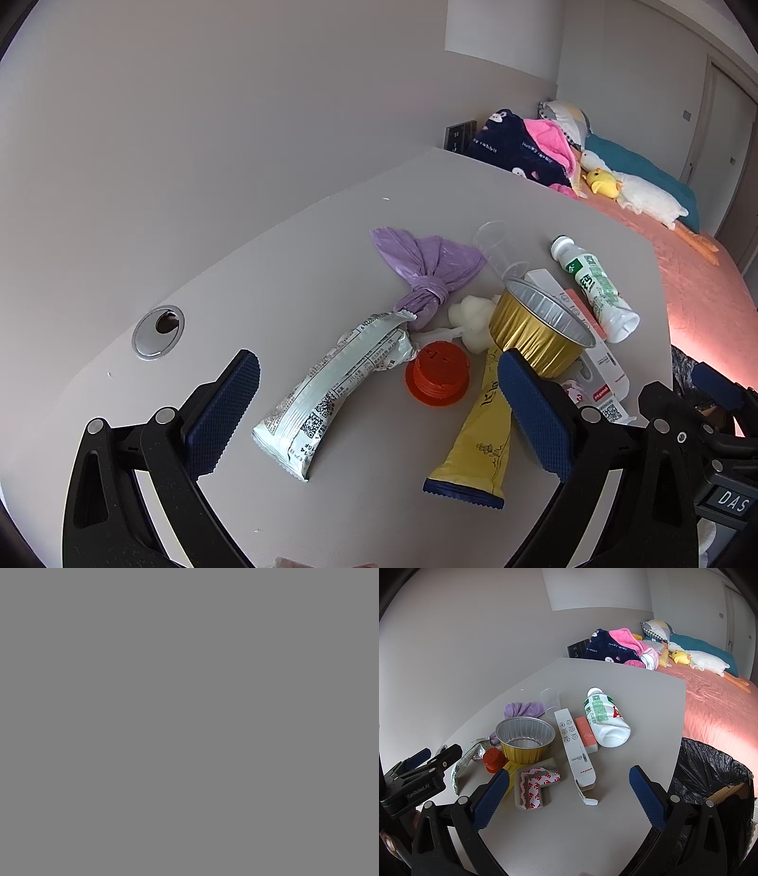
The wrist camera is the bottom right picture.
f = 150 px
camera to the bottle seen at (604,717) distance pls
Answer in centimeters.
21.3 centimeters
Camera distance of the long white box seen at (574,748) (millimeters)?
198 millimeters
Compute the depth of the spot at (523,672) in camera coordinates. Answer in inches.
18.5 inches
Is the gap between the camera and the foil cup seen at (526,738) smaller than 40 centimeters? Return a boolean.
True
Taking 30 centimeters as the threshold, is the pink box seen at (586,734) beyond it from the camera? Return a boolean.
False
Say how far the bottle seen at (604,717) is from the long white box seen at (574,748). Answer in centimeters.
6.4 centimeters
